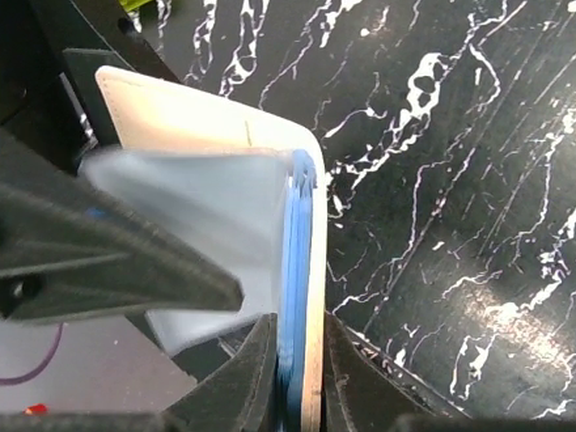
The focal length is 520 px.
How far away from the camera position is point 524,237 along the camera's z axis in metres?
0.323

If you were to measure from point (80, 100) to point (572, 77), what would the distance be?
27.8cm

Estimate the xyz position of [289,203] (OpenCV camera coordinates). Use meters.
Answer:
(0.001, -0.003, 0.132)

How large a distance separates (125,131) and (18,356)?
559mm

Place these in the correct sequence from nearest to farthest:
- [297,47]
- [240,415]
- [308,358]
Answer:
1. [240,415]
2. [308,358]
3. [297,47]

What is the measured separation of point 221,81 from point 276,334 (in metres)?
0.364

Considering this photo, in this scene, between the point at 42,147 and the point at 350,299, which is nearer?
the point at 42,147

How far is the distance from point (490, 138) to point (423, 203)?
6.1 centimetres

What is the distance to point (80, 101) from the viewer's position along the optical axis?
0.623 ft

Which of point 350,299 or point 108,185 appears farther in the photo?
point 350,299

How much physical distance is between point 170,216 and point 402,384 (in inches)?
10.18

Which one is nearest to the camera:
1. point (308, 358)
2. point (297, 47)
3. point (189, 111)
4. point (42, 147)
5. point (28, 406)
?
point (308, 358)

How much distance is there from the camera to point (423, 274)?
0.357 metres

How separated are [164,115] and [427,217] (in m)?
0.237

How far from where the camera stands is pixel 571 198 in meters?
0.309

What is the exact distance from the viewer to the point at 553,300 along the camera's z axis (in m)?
0.312

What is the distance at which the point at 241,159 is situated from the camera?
157mm

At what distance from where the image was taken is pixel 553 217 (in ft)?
1.029

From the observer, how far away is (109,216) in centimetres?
14.4

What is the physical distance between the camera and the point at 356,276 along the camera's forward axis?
1.262ft

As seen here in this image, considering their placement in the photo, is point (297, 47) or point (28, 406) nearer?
point (297, 47)

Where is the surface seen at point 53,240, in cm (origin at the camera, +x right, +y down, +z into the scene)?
(-6.8, 0.7, 15.0)

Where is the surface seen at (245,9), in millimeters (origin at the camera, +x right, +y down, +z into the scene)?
(-35, -169, 440)
